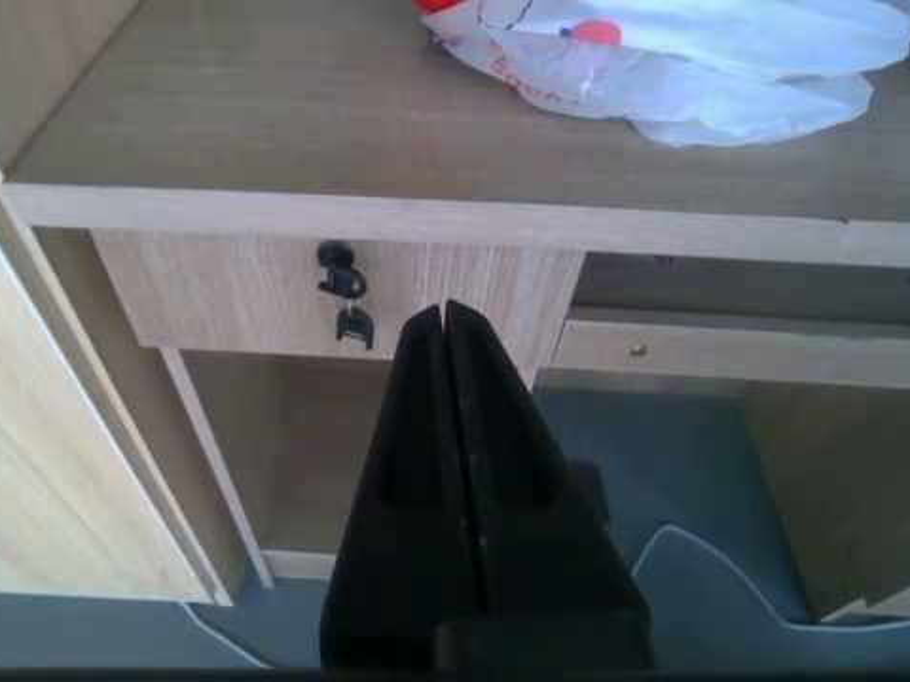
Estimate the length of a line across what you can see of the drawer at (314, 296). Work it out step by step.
Physical size ≈ 29.0 cm
Opposite edges: (115, 287), (566, 309)
Apparent size = √((566 - 115)² + (309 - 287)²) = 452 px
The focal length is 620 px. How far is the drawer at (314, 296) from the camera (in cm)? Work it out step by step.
Depth = focal length × physical size / apparent size = 620 × 29.0 / 452 = 39.8 cm
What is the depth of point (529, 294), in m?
0.387
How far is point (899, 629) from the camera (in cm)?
89.9
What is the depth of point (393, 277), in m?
0.379
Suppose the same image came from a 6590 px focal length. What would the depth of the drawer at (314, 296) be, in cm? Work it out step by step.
Depth = focal length × physical size / apparent size = 6590 × 29.0 / 452 = 422.8 cm
